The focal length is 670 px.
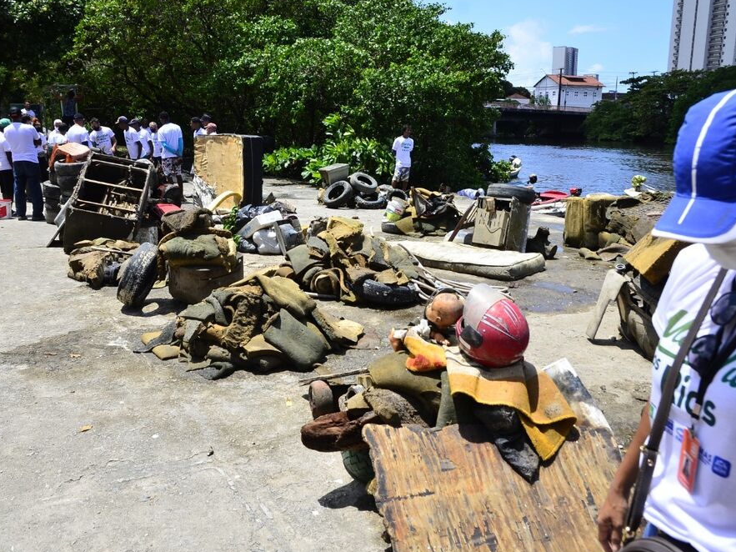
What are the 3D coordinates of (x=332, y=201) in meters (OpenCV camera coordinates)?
(-0.80, -1.66, 14.96)

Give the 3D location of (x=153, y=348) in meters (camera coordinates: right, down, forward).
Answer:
(-1.88, 0.63, 5.87)

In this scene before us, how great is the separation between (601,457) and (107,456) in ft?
9.47

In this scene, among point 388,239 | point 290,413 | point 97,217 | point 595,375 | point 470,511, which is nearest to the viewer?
point 470,511

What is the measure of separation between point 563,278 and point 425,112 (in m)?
11.3

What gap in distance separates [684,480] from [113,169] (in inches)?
410

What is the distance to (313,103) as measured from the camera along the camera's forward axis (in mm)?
21436

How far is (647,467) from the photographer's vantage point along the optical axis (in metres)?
1.74

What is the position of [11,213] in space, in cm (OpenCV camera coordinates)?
(-678, -120, 1271)

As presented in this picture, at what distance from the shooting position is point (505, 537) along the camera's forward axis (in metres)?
3.13

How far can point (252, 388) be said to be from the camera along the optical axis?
5.21m

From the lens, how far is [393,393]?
3734mm

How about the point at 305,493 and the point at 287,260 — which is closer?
the point at 305,493

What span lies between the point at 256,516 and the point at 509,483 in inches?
52.3

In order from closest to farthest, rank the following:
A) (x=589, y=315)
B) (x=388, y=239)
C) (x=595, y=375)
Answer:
(x=595, y=375) → (x=589, y=315) → (x=388, y=239)

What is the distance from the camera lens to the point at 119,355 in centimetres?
581

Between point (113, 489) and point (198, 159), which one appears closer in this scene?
point (113, 489)

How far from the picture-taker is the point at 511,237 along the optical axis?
1035cm

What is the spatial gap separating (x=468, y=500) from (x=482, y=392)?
52cm

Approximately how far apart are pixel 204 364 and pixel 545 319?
148 inches

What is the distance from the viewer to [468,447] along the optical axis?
3.39 m

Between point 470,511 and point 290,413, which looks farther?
point 290,413

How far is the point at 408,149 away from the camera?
15557 mm
